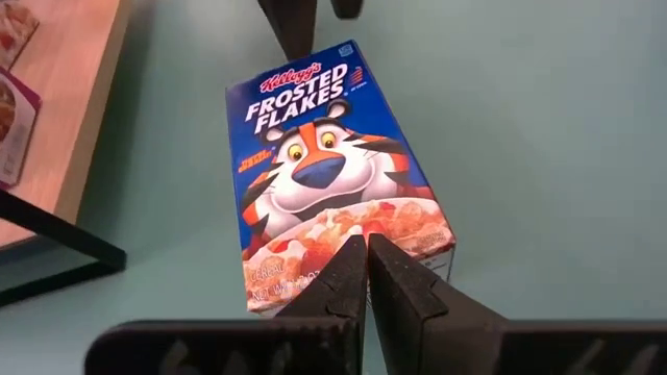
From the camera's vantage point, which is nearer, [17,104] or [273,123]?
[273,123]

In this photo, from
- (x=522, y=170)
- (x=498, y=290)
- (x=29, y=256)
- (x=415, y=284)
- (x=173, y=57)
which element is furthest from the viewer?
(x=173, y=57)

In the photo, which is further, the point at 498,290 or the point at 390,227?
the point at 498,290

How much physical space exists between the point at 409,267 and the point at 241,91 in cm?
12.3

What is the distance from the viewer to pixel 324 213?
114mm

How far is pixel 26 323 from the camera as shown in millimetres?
170

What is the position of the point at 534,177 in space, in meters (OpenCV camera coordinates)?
(0.092, -0.006, 0.156)

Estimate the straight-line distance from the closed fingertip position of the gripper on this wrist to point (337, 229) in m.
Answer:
0.012

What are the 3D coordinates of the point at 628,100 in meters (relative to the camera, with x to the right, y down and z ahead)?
(0.145, -0.045, 0.166)

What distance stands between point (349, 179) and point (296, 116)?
42mm

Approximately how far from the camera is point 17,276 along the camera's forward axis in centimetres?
18.2

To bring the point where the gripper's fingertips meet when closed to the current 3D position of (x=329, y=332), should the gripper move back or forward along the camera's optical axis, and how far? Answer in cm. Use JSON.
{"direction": "back", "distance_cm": 7.5}

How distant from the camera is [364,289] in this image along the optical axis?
0.072 metres

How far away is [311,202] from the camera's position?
0.385 ft

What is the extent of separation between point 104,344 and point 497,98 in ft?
0.651

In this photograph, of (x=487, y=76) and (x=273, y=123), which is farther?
(x=487, y=76)

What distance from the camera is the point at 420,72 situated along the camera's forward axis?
8.13 inches

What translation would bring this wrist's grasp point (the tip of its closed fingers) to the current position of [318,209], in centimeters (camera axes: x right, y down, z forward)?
(-1.6, -1.3, 0.6)

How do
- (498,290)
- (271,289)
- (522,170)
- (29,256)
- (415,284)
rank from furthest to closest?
(29,256) → (522,170) → (498,290) → (271,289) → (415,284)

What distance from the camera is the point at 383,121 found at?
13.0 cm

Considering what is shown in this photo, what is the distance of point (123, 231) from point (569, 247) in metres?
0.222

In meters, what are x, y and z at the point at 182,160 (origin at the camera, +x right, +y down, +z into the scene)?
(-0.095, -0.019, 0.209)

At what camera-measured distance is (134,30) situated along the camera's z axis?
305 mm

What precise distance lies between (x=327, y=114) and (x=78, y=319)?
15.9 cm

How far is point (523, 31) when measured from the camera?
0.206 metres

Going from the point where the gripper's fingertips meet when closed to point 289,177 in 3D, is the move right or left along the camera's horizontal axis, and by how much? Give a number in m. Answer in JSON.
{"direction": "left", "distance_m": 0.028}

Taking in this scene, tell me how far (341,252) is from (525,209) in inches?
3.99
